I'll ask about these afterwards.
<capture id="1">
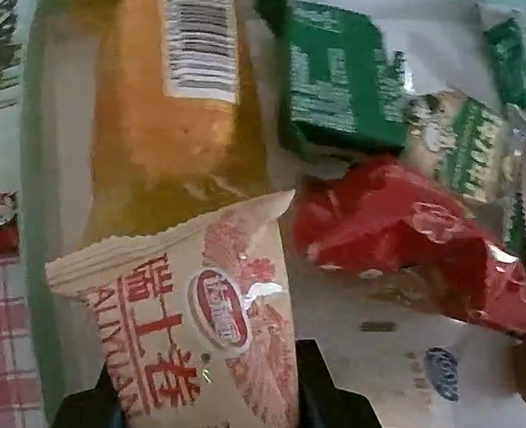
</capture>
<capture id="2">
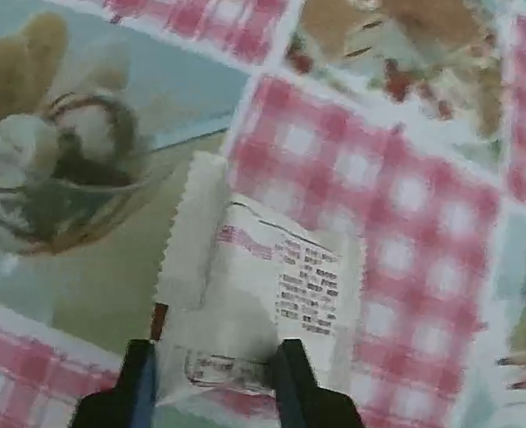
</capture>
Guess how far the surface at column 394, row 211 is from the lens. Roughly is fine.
19 centimeters or so.
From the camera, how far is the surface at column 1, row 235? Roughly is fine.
The surface at column 1, row 235 sits about 15 centimeters away.
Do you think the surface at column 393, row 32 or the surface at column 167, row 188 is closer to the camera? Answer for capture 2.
The surface at column 167, row 188, I think.
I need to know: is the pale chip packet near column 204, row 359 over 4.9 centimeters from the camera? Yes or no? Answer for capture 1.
yes
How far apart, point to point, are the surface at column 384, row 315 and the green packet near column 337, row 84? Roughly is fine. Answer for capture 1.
My estimate is 8 centimeters.
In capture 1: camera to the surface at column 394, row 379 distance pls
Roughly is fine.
The depth is 13 centimeters.
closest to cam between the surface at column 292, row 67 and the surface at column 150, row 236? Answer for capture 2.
It's the surface at column 150, row 236.
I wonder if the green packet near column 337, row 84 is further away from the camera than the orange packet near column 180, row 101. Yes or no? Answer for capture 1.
yes
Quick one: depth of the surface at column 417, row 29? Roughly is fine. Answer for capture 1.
Approximately 22 centimeters.
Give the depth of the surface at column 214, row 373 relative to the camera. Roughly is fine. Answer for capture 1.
9 centimeters.
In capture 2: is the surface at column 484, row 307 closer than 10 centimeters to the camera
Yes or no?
no
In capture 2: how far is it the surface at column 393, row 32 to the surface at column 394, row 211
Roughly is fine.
Estimated: 9 centimeters.
